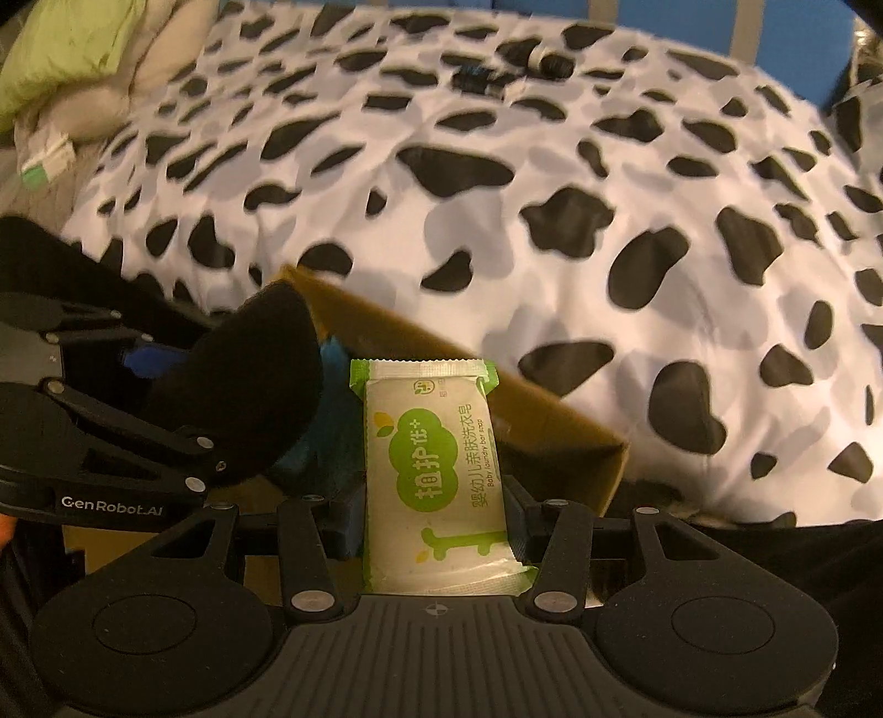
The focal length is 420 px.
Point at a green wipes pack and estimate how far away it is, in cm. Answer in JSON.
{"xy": [436, 517], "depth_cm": 12.6}
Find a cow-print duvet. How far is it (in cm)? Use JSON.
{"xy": [654, 233], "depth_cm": 26.5}
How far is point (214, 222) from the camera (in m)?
0.350
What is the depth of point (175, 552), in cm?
6.7
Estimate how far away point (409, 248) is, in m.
0.300
